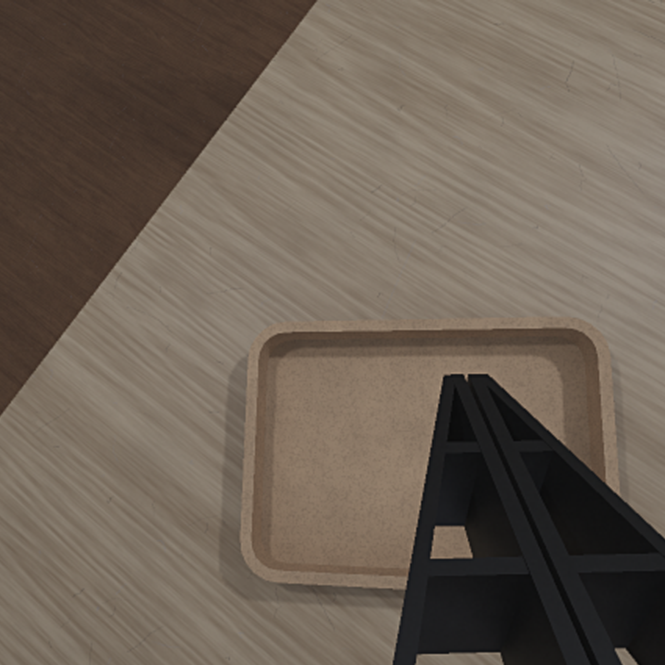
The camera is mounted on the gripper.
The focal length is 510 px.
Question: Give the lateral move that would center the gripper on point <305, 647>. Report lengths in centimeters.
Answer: 4.1 to the left

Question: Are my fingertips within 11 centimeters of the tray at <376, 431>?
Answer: No.

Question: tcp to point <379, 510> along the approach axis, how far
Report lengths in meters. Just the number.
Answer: 0.156

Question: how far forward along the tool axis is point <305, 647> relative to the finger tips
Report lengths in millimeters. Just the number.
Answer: 101

